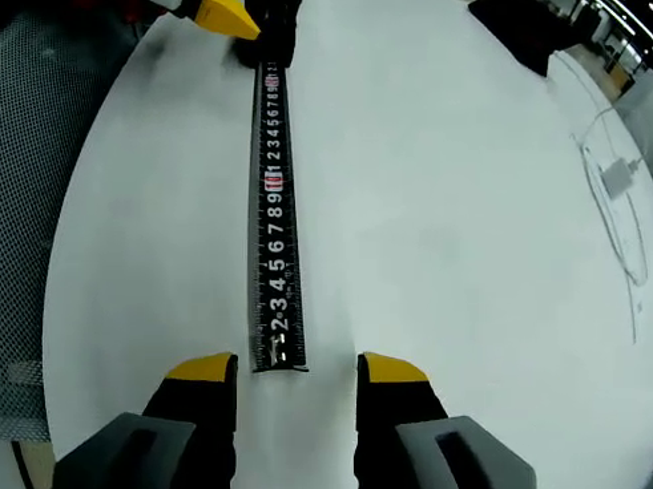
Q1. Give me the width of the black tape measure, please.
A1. 2.4 cm

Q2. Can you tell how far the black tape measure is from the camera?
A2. 12.1 cm

